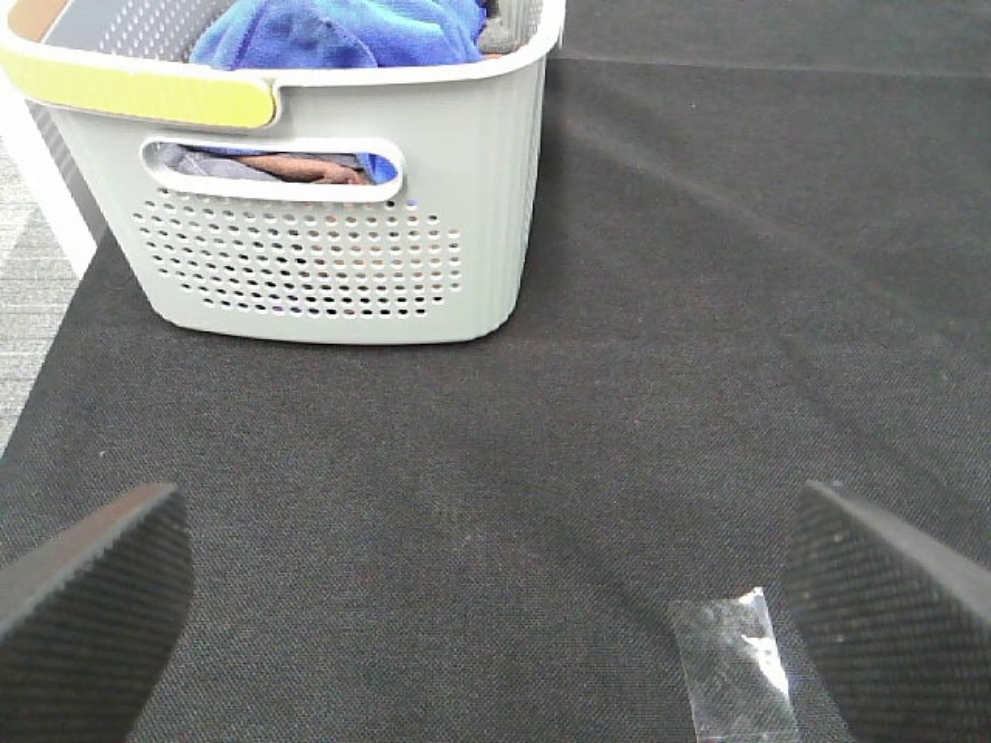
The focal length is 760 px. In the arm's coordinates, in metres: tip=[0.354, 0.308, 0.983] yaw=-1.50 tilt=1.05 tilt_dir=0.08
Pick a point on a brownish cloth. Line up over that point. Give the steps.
Brownish cloth: pixel (302, 167)
Where the gripper would land: below the image
Offset right in the image ≈ -0.118 m
Offset up in the image ≈ 0.340 m
Image right, in the arm's axes = (cos(yaw), sin(yaw)) = (cos(-1.50), sin(-1.50)) = (0.071, -0.997)
Image up, in the arm's axes = (-sin(yaw), cos(yaw)) = (0.997, 0.071)
Move = offset right * image right + offset up * image up = -0.118 * (0.071, -0.997) + 0.340 * (0.997, 0.071) = (0.331, 0.142) m
New position = tip + move = (0.354, 0.308) + (0.331, 0.142) = (0.685, 0.450) m
Distance to move = sqrt(0.331^2 + 0.142^2) = 0.360 m
Lined up already (within 0.02 m)? 0.360 >= 0.02, so no
